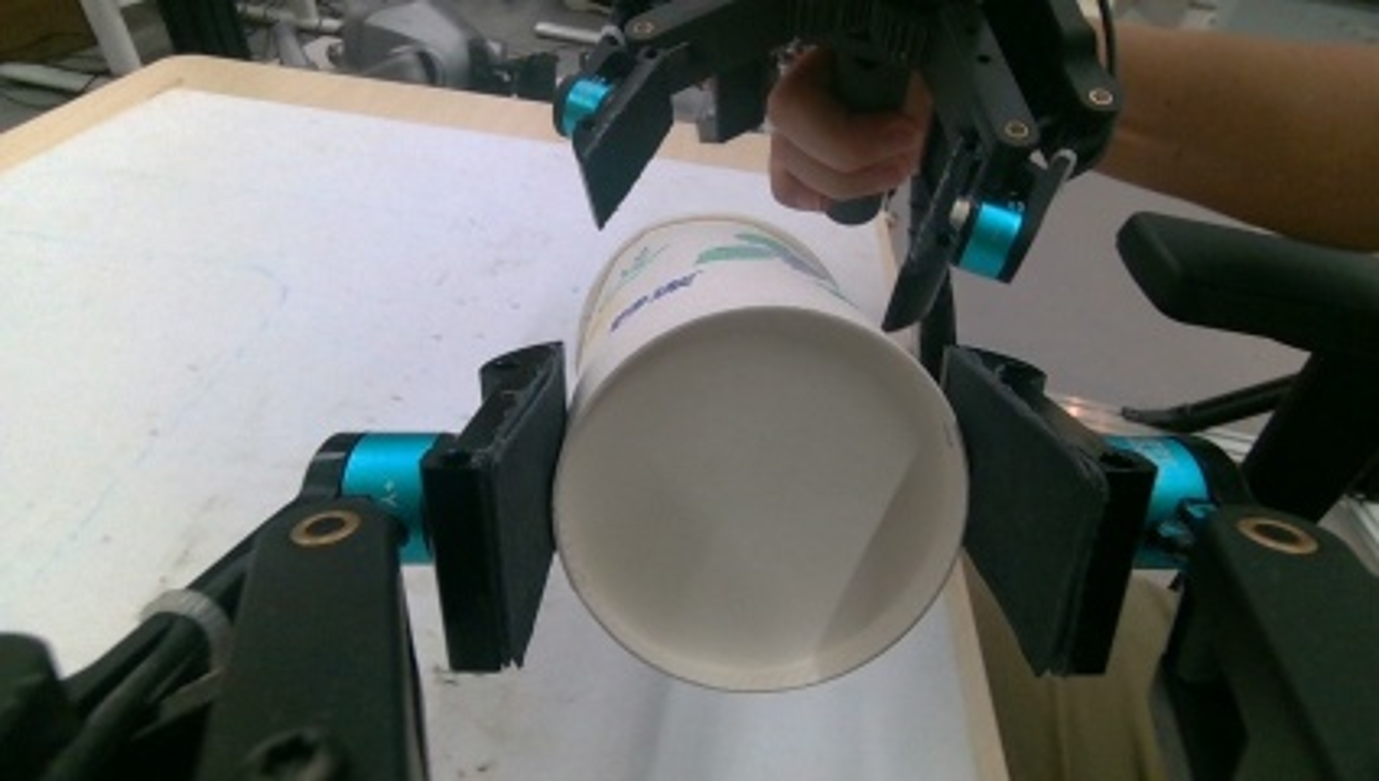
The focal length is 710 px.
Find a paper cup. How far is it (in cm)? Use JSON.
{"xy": [762, 473], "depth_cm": 9.0}
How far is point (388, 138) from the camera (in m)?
0.47
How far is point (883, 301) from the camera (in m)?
0.39
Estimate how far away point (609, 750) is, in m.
0.20
